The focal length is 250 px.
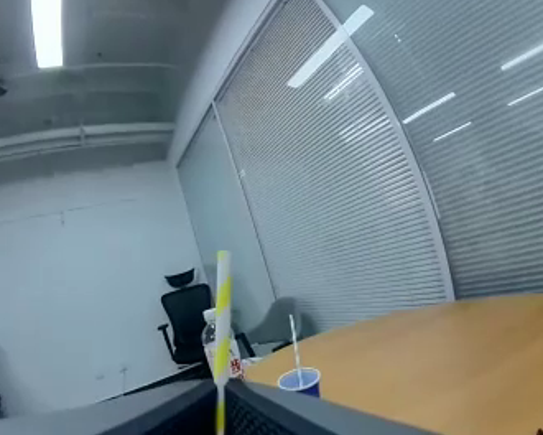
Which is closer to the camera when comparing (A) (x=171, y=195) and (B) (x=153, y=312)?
(B) (x=153, y=312)

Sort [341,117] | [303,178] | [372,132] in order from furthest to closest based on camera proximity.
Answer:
[303,178], [341,117], [372,132]

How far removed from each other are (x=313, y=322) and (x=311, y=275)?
0.976ft

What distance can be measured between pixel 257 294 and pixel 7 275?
2.570 metres

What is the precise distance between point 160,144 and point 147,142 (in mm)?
366

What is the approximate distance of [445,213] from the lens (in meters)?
0.846

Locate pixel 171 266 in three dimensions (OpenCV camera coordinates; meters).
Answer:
(-1.105, 0.527, 2.576)

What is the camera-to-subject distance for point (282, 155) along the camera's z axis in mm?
1472

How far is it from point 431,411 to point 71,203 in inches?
123.67

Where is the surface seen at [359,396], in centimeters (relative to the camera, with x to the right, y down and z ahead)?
(17.6, 32.0, 38.5)

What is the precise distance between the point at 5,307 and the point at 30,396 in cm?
96.5

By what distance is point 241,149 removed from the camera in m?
1.777

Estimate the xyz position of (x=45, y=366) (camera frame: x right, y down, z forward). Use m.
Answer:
(-2.210, 1.419, 1.546)

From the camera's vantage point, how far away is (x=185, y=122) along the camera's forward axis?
7.967ft

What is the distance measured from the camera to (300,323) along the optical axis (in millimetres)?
1285

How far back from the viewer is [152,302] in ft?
7.684

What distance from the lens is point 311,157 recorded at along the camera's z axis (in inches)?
51.43

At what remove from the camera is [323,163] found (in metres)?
1.255

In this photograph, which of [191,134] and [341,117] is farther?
[191,134]

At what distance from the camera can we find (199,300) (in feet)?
7.933

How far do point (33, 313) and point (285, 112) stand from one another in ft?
9.401

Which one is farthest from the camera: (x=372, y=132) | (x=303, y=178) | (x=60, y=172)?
(x=60, y=172)

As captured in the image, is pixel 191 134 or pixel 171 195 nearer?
pixel 191 134
